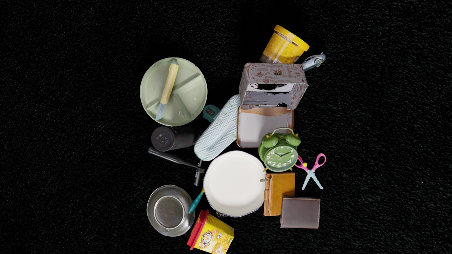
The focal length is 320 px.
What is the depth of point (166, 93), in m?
1.05
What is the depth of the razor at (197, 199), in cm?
108.0
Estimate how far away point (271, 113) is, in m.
0.91
